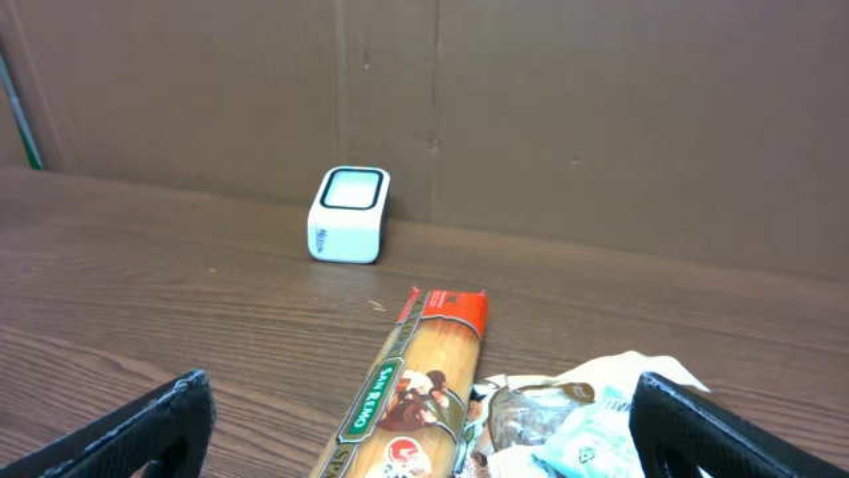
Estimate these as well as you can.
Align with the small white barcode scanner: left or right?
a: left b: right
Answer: a
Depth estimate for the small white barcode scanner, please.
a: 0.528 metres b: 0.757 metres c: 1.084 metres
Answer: a
